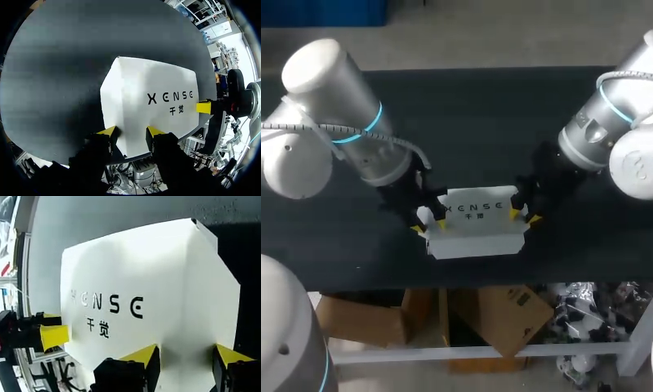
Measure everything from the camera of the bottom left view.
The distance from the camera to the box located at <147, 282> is eleven centimetres.
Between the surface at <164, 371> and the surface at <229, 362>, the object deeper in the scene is the surface at <164, 371>.
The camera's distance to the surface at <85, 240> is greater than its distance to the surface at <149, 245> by sixteen centimetres.
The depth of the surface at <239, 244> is eleven centimetres.
